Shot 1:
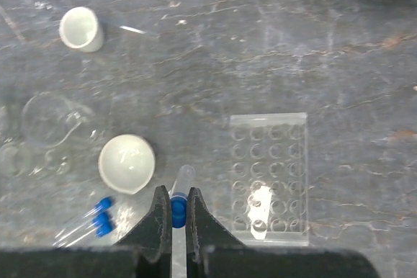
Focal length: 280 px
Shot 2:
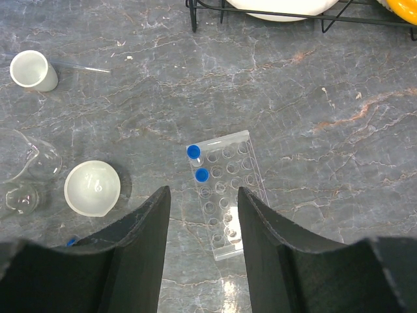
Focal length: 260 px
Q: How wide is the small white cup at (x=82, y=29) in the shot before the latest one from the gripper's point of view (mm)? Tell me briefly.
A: Maybe 47 mm.
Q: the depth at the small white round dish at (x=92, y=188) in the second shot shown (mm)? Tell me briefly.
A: Close to 305 mm.
